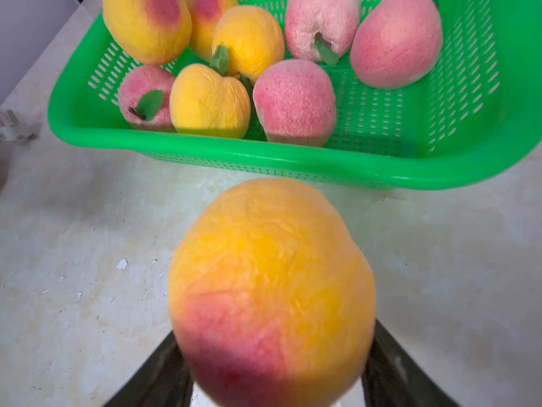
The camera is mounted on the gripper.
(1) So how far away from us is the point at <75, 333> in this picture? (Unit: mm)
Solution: Depth: 241 mm.
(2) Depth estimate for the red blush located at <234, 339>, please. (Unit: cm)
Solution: 6.1 cm.
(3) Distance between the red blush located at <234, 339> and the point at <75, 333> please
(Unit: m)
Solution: I get 0.277 m.
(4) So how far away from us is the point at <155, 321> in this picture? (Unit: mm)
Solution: Roughly 224 mm.
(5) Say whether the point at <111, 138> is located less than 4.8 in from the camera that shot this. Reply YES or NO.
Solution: NO
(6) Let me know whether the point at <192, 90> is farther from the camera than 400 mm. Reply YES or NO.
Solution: NO
